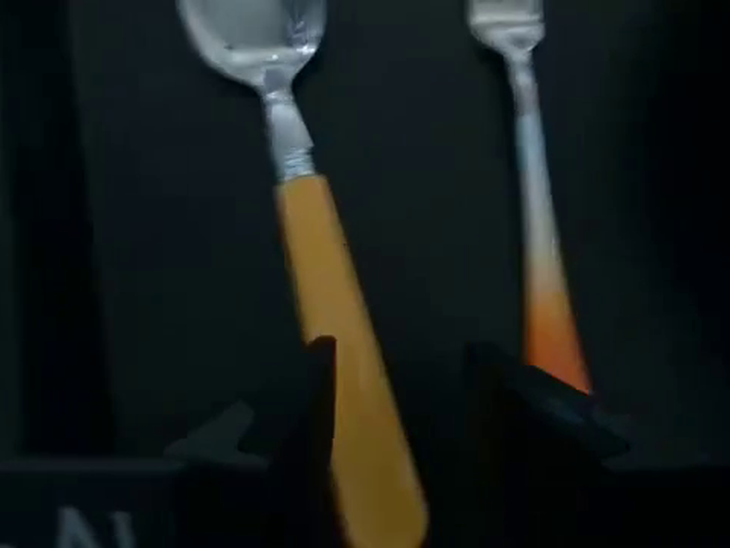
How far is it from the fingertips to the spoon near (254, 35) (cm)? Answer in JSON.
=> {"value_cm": 11.3}
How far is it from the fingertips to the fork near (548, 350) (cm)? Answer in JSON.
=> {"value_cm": 4.5}
